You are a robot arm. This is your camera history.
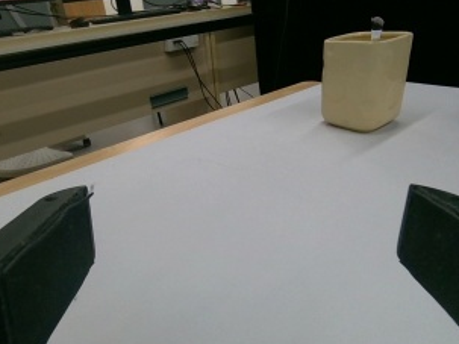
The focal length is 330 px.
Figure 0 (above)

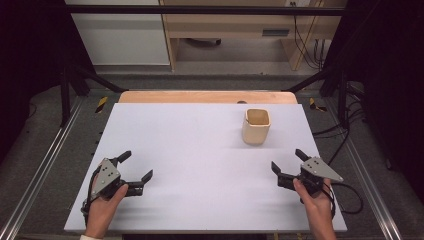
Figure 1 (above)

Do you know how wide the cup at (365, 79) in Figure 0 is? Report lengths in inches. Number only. 3.9
